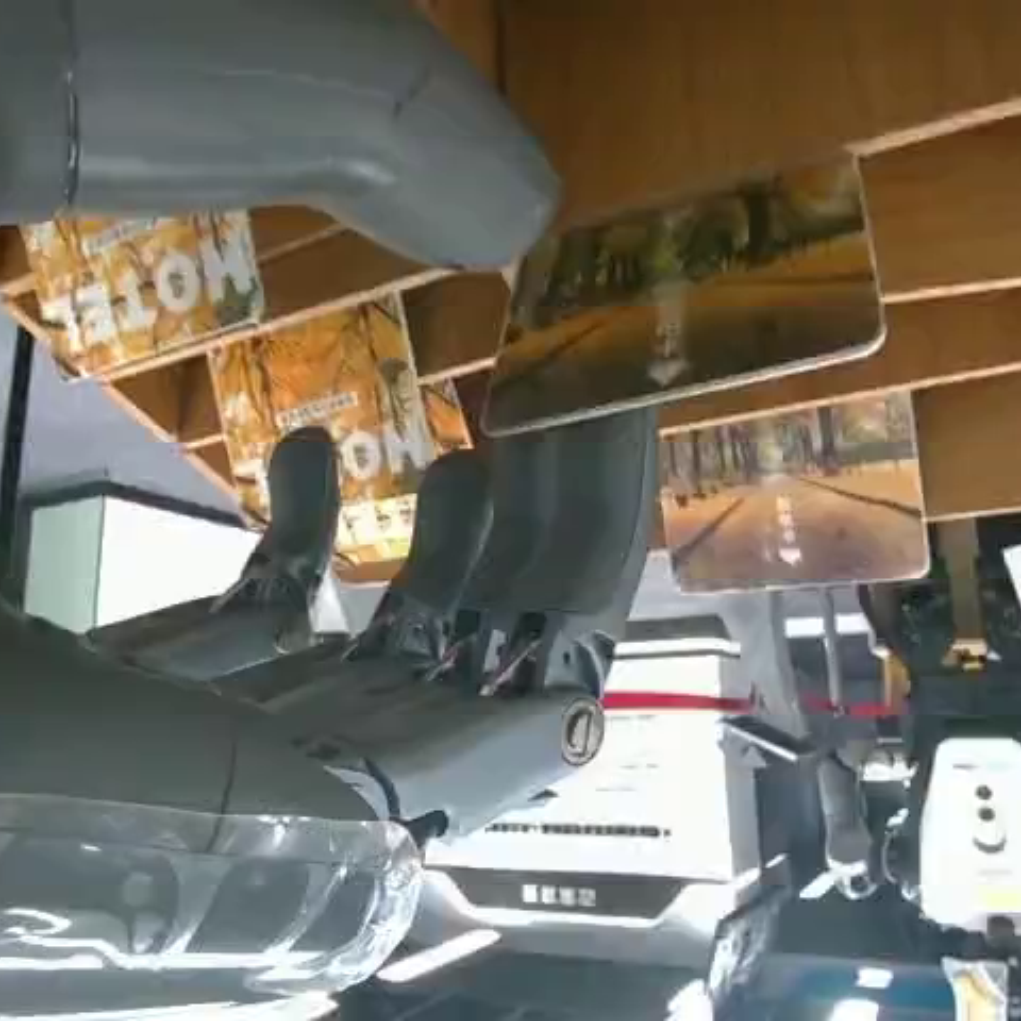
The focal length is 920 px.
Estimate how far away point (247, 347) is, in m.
0.203
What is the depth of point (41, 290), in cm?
17.4
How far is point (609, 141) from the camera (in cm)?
15.0
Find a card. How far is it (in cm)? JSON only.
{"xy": [705, 296], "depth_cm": 13.6}
